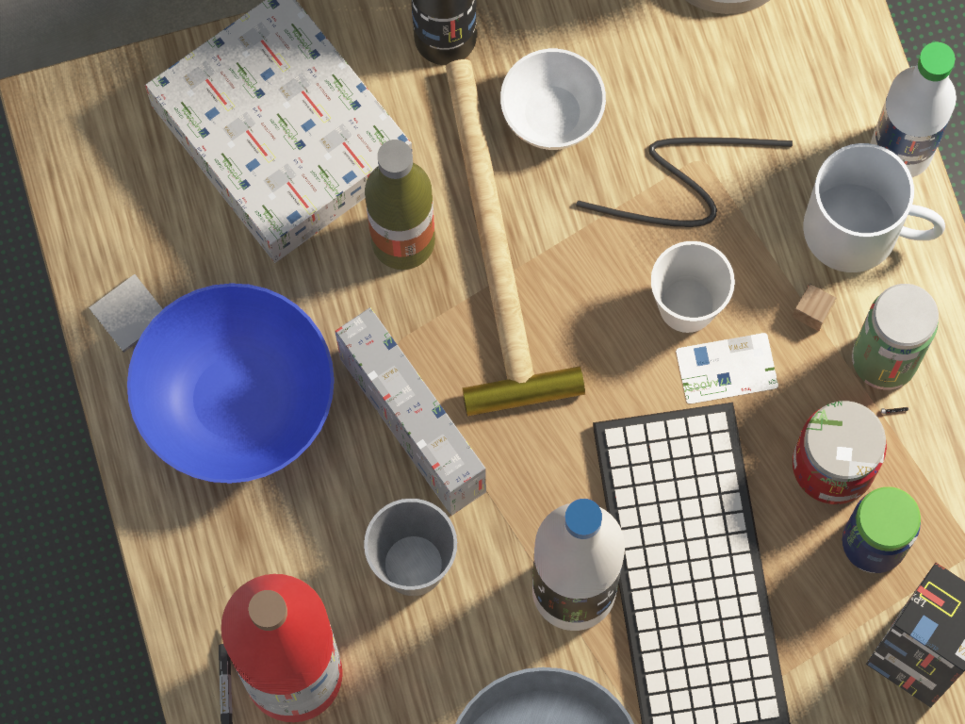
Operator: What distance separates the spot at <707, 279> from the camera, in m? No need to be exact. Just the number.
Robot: 2.7
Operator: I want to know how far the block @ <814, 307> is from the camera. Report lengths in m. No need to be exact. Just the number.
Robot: 2.7
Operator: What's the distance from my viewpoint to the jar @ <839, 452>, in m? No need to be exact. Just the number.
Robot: 2.6
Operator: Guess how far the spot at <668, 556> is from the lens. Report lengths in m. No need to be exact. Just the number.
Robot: 2.6
